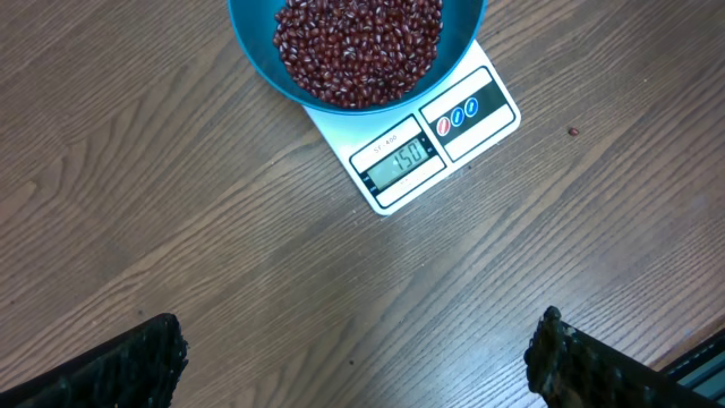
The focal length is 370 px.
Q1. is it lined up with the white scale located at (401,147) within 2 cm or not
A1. No.

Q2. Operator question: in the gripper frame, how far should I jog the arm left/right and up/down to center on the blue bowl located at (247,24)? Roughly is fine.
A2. Left by 8 cm, up by 7 cm.

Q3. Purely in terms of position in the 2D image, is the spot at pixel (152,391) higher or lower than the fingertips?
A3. Lower.

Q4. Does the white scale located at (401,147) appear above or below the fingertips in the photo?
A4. Above.

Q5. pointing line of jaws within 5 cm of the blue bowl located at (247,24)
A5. No.

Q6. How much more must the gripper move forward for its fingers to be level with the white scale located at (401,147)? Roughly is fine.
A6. 24 cm.

